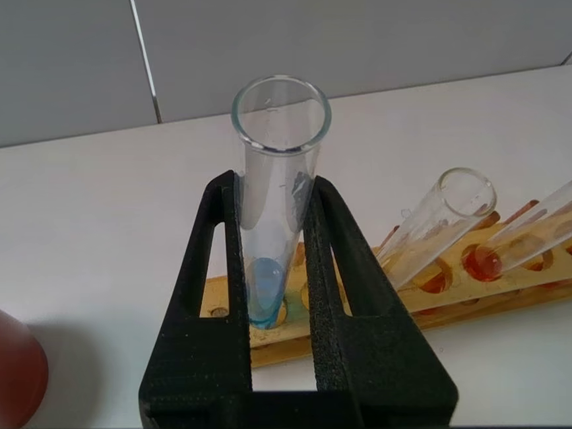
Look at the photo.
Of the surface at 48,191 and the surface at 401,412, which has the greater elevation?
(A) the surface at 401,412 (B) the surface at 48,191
(A)

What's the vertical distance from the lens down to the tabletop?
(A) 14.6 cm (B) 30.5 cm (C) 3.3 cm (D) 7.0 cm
(B)

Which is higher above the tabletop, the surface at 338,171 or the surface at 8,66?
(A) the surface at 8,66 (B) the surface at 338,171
(A)

